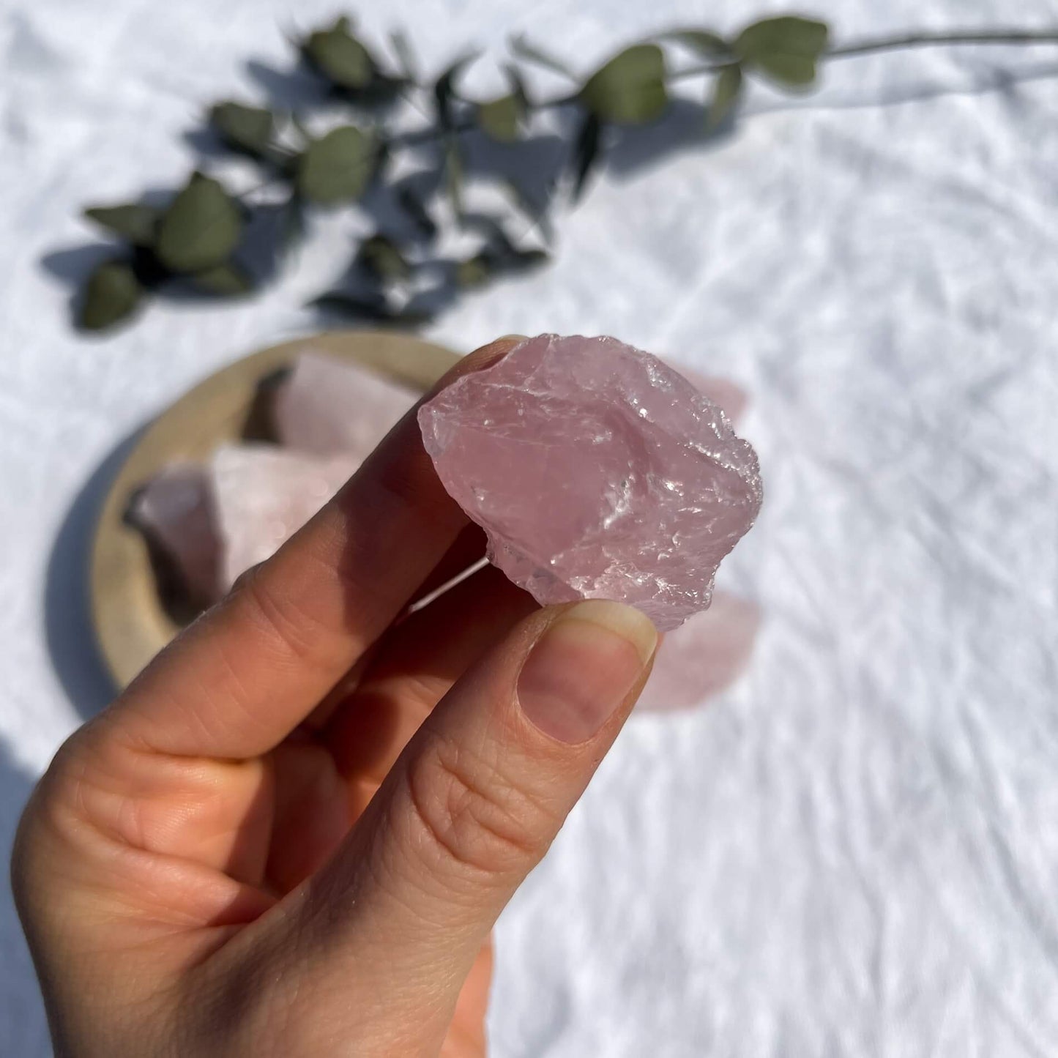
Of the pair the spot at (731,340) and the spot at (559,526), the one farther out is the spot at (731,340).
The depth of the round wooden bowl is 0.426 m.
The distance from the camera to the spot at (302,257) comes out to 0.495 m.
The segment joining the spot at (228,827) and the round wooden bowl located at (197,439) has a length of 0.129 m.
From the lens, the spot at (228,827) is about 0.337 m away.
